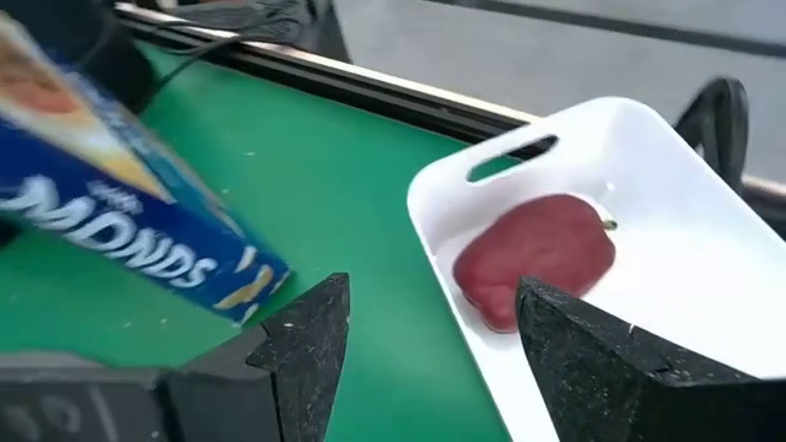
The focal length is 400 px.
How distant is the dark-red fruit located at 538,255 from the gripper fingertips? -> ~12.3cm
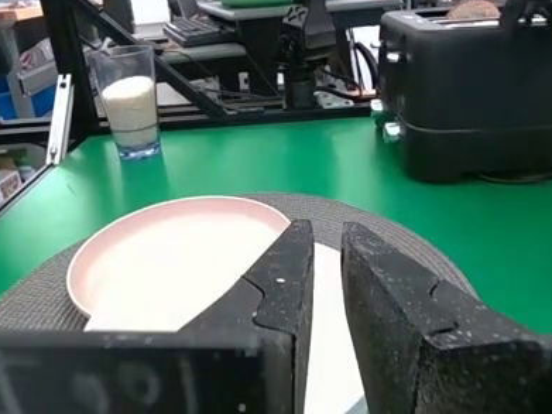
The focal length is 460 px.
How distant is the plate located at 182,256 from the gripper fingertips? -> ~33.7cm
